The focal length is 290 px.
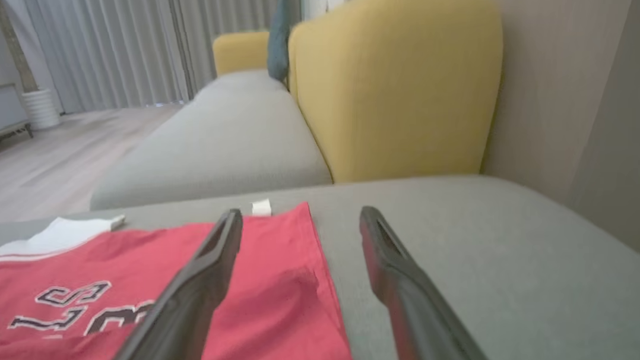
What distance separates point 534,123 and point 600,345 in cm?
42.1

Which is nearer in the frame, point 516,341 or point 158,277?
point 516,341

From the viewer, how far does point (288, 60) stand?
1741 mm

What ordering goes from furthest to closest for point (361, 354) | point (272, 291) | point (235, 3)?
1. point (235, 3)
2. point (272, 291)
3. point (361, 354)

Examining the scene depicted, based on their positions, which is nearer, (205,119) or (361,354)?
(361,354)

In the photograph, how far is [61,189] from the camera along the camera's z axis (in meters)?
1.388

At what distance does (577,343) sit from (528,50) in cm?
50.3

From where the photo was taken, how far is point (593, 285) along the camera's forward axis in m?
0.282

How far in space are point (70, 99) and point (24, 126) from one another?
3.074 feet

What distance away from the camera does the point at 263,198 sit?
0.454 metres

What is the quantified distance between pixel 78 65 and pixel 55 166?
220.6cm

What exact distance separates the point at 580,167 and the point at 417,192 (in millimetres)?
261

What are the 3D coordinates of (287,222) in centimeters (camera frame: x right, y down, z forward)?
(-4.3, 5.5, 37.0)

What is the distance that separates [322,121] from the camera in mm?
779

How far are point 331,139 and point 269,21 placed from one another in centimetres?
327.8

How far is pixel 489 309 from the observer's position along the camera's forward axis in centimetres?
25.6

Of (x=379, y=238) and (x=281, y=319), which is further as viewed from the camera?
(x=281, y=319)

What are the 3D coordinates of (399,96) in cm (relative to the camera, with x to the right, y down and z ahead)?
(14.3, -15.2, 55.3)

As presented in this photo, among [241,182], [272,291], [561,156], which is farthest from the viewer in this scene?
[241,182]

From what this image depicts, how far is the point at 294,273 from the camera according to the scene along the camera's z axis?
264mm

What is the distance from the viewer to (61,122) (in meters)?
2.953

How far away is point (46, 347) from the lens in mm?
209

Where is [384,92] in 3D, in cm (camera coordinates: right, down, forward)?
(11.6, -15.9, 54.9)
